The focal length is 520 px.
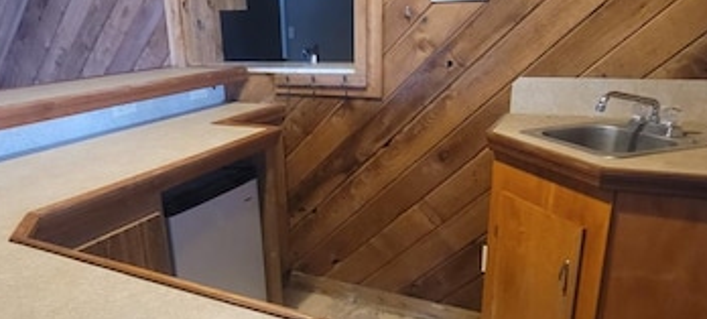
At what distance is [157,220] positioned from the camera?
1473 mm

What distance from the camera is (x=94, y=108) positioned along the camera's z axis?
1806mm

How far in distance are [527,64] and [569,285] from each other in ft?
2.93

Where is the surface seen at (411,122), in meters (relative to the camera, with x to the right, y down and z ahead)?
(0.23, -0.15, 2.31)

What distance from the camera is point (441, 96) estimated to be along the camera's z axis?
87.9 inches

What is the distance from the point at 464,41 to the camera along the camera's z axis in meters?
2.15

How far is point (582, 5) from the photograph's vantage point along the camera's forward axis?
197cm

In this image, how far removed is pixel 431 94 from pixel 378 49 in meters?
0.29

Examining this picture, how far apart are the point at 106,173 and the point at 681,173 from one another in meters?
1.47

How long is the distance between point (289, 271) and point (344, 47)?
317cm

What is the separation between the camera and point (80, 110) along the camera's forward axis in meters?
1.75

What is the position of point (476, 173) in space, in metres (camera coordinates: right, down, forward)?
(0.49, 0.07, 2.24)

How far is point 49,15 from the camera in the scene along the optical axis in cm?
288

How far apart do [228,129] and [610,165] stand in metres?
1.24

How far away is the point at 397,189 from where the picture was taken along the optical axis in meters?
2.41

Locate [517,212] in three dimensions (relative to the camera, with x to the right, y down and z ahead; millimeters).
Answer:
(515, 175, 1745)

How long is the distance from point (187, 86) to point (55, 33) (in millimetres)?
1295

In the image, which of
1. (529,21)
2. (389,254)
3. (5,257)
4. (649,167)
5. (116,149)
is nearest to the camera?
(5,257)

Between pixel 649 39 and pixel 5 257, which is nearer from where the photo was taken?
pixel 5 257

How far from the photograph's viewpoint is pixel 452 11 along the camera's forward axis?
213 cm

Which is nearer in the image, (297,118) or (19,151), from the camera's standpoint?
(19,151)

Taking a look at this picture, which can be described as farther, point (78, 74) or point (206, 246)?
point (78, 74)

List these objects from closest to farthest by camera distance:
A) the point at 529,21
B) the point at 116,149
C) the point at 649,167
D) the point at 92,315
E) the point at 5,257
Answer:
the point at 92,315 → the point at 5,257 → the point at 649,167 → the point at 116,149 → the point at 529,21
